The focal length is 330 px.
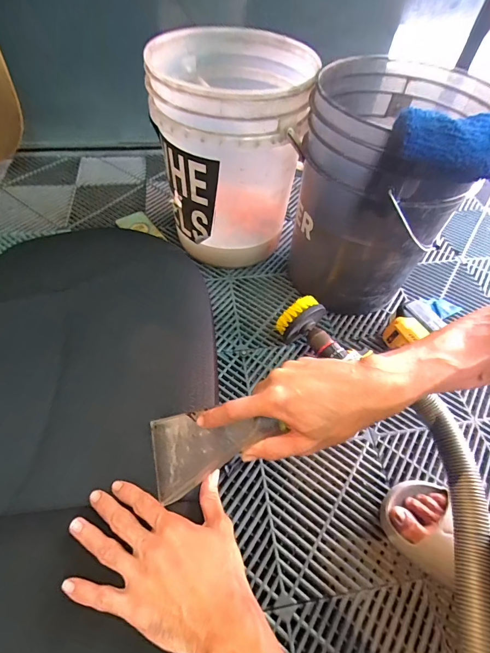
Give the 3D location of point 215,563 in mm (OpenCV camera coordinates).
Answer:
(-26, 208, 288)

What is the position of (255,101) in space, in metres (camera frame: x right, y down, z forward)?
(0.015, -0.317, 0.462)

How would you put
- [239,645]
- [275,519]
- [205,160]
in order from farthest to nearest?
[205,160] → [275,519] → [239,645]

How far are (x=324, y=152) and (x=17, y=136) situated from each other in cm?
87.4

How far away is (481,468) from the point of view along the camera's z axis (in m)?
0.56

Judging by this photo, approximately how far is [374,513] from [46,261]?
0.67 metres

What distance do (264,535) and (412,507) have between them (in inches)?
8.74

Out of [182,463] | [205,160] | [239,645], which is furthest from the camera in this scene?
[205,160]

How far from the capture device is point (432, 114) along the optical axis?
36.5 centimetres

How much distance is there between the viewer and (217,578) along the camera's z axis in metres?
0.28

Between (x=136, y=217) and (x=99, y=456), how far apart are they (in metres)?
0.61

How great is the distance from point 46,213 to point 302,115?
688 mm

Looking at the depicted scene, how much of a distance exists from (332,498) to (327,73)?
67.4 cm

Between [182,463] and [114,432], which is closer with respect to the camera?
[182,463]

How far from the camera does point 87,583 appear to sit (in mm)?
294

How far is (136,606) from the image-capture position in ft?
0.90

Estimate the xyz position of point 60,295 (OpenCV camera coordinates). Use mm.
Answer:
(-309, -52, 551)

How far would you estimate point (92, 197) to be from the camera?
0.89 m

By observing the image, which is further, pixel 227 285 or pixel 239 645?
pixel 227 285

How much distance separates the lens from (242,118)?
482 millimetres

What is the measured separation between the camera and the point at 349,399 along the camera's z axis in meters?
0.29

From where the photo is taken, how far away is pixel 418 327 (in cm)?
60.4

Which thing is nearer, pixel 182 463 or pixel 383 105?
pixel 182 463
